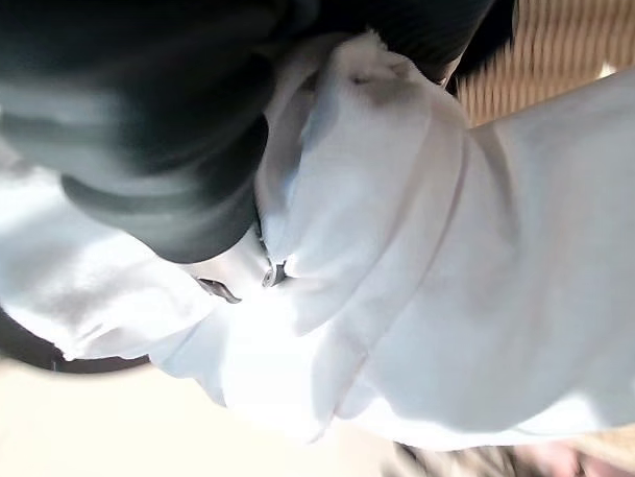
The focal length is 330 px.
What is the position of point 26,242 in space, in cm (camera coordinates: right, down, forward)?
(-8.6, 0.1, 9.4)

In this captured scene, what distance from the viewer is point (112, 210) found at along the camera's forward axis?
0.073 meters

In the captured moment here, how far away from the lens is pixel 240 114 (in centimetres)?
6.5

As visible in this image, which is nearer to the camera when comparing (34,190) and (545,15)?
(34,190)

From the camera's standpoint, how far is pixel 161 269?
0.102 metres

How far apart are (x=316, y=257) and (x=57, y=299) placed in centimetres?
8.4

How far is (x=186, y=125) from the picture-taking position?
0.060m

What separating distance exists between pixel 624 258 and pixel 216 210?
114 mm

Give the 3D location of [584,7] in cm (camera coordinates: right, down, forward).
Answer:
(14.1, -12.2, 18.3)

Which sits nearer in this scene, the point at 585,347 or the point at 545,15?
the point at 585,347

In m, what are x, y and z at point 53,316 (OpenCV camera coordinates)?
(-0.084, 0.025, 0.100)

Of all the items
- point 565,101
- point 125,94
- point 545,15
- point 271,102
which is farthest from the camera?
point 545,15

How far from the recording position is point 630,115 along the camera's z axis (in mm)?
95

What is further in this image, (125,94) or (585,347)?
(585,347)

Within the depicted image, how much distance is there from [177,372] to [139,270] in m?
0.055

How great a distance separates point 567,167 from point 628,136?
0.016 m

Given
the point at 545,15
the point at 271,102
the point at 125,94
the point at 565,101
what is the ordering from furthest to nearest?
the point at 545,15, the point at 565,101, the point at 271,102, the point at 125,94

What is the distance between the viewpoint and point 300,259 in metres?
0.087

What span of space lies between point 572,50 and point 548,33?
0.64 inches

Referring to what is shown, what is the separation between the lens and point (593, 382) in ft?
0.335

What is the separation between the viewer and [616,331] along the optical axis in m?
0.100

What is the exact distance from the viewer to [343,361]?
4.00 inches
